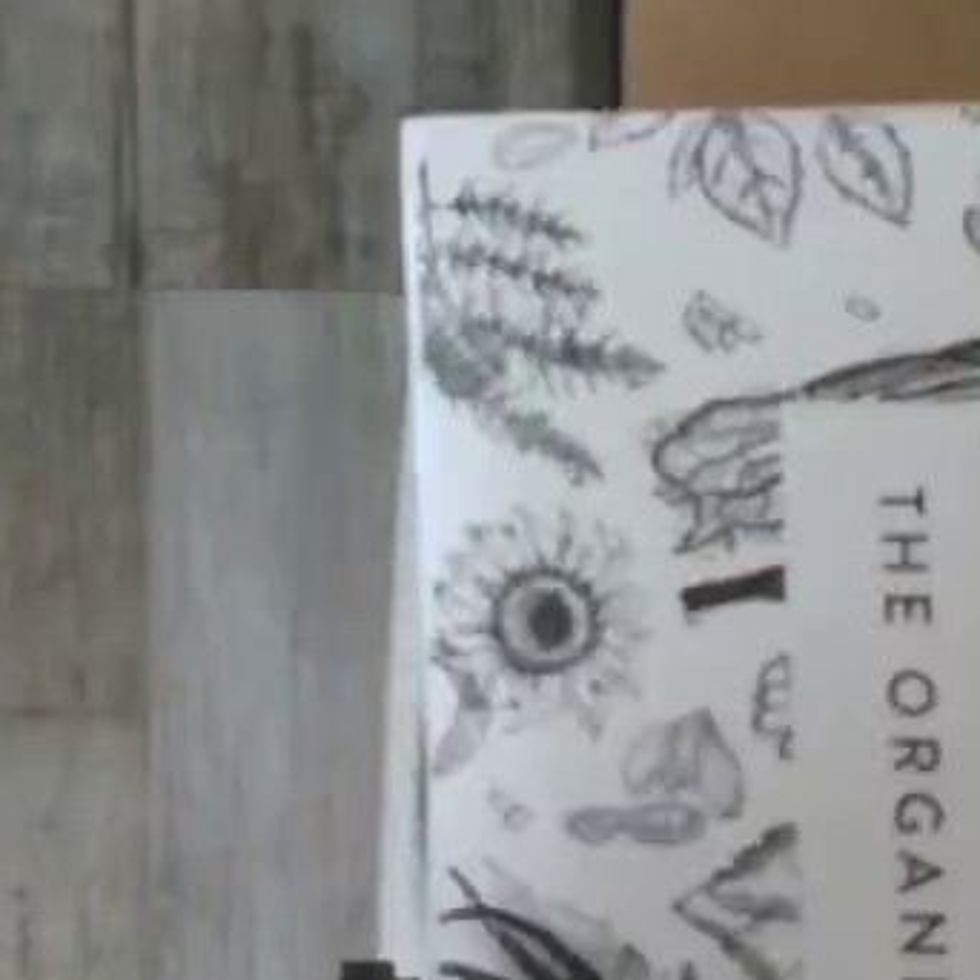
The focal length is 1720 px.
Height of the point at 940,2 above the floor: 76 millimetres
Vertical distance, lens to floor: 392 millimetres
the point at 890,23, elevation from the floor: 76 millimetres
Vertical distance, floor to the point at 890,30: 76 millimetres
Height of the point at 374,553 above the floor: 0 millimetres
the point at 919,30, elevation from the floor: 76 millimetres
